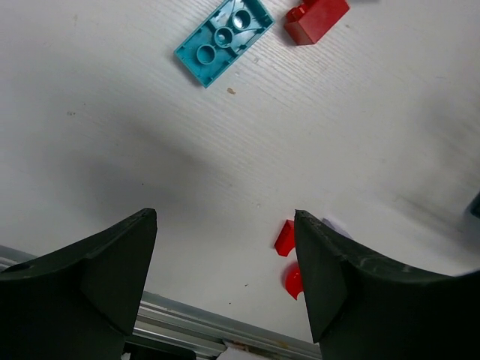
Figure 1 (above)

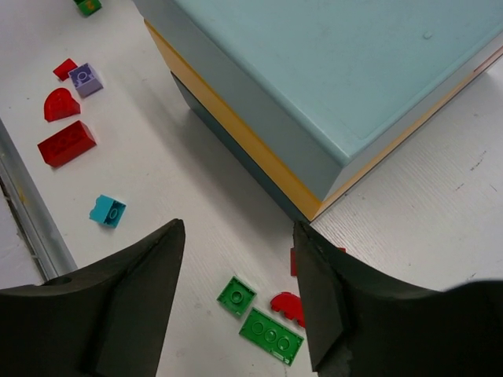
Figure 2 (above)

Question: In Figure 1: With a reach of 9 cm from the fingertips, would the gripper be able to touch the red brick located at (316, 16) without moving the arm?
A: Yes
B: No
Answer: B

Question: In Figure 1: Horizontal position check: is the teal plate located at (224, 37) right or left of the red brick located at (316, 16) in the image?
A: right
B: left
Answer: B

